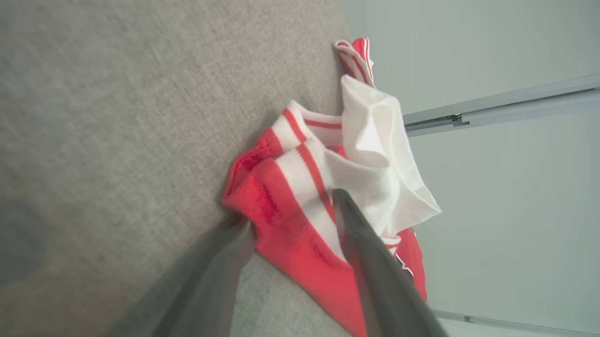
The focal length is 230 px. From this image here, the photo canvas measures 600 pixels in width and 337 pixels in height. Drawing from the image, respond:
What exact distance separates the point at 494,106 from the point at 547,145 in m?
0.156

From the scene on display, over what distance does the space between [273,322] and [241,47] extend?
0.124 meters

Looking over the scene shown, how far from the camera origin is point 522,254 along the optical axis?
0.681m

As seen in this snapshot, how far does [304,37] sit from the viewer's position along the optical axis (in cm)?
14.7

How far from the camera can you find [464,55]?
0.457 metres

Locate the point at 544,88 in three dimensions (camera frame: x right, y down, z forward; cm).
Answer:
(50.0, -18.6, 43.9)

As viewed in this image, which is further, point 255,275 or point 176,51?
point 255,275

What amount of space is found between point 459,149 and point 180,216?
68.7cm

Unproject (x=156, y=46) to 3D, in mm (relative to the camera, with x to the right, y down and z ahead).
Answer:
(-45, -42, 70)

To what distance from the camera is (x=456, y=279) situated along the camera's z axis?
0.862 m

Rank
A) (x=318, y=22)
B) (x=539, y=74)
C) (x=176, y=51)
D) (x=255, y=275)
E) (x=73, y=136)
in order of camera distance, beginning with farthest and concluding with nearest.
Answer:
(x=539, y=74)
(x=318, y=22)
(x=255, y=275)
(x=176, y=51)
(x=73, y=136)

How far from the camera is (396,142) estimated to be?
0.407ft

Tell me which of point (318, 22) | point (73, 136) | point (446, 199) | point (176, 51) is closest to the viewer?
point (73, 136)

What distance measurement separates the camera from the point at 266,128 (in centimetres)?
9.9

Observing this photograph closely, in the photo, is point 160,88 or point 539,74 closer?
point 160,88

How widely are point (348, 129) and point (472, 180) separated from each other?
675 millimetres

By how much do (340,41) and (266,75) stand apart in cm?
11.0

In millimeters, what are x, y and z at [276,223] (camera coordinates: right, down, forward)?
(-9, 19, 97)

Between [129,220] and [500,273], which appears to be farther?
[500,273]

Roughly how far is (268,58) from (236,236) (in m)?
0.088

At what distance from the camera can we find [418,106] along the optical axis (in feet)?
1.817

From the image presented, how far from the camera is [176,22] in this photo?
0.076m

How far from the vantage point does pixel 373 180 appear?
0.106 m
